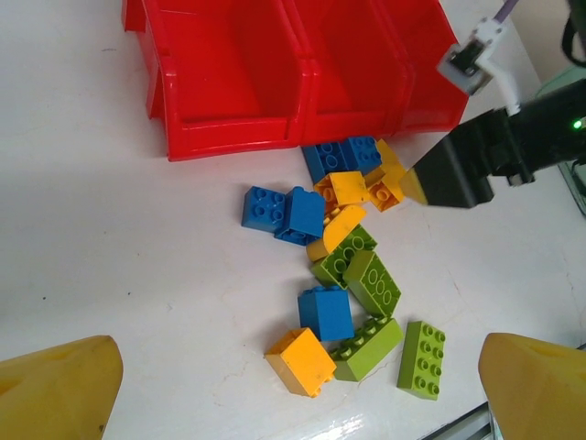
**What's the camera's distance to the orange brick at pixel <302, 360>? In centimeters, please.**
26.5 cm

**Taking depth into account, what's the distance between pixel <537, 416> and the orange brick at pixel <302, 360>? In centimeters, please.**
20.6 cm

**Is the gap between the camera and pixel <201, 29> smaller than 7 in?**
nope

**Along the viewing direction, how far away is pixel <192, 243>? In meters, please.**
0.287 m

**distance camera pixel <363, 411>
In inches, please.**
12.1 in

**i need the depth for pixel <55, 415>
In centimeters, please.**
7.1 cm

